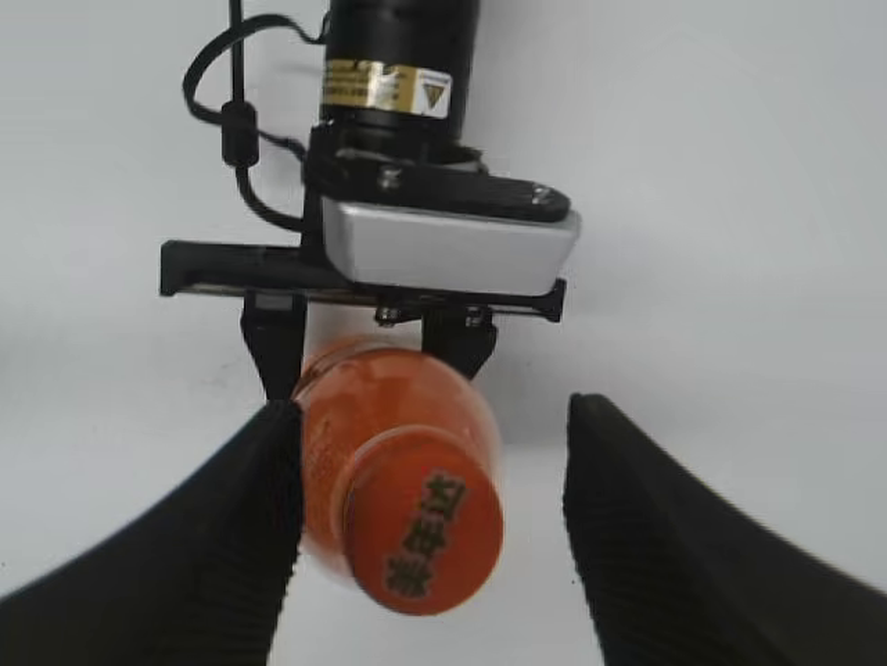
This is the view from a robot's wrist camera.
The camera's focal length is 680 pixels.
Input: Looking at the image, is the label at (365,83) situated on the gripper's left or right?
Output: left
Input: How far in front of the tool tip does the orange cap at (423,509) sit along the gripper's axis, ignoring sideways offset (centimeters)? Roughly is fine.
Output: 2 cm
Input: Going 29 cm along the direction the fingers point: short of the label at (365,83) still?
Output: no
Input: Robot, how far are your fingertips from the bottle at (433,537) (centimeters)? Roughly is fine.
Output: 4 cm
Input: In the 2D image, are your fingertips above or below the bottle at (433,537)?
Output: above
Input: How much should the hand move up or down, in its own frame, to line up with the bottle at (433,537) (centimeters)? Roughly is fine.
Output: 4 cm down
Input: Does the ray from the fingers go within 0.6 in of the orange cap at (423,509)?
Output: no
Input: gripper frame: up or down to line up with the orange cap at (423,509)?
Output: down
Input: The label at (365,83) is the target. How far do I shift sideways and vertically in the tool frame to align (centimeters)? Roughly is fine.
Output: 3 cm left; 4 cm up
